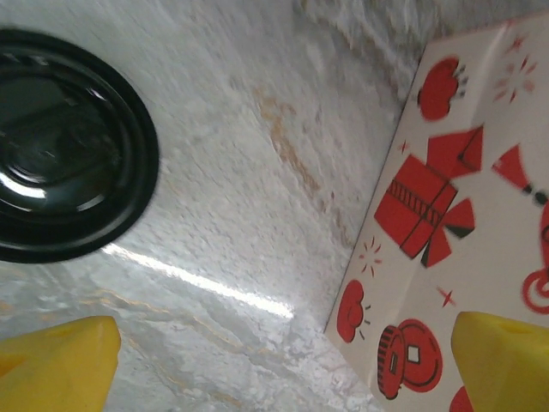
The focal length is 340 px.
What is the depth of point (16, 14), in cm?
13.9
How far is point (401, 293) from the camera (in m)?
0.186
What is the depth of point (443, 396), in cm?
15.1
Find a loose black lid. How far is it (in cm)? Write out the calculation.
Pixel: (60, 146)
Opposite edges: (79, 47), (79, 256)
Size in pixels = 256 - 47 = 209 px
True size ≈ 8.6 cm
Depth = focal length * true size / size in pixels = 340 * 8.6 / 209 = 14.0 cm
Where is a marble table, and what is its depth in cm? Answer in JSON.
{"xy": [241, 223], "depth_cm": 20.0}
